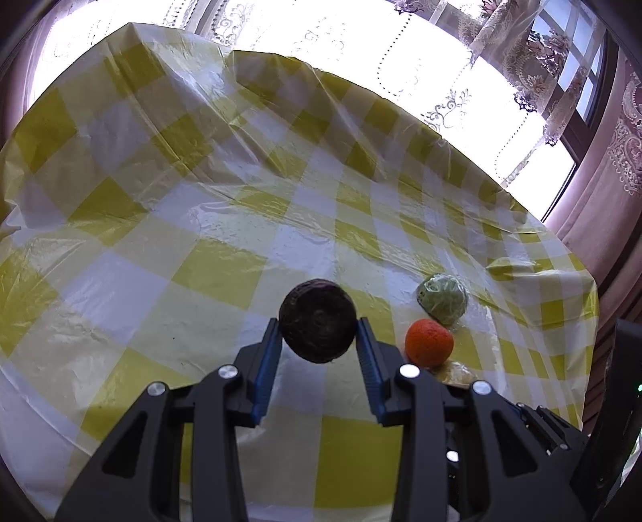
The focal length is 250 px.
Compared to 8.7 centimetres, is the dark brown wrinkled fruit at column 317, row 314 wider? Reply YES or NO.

NO

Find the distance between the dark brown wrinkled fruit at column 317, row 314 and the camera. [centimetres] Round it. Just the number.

11

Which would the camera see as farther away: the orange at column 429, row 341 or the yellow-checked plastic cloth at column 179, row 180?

yellow-checked plastic cloth

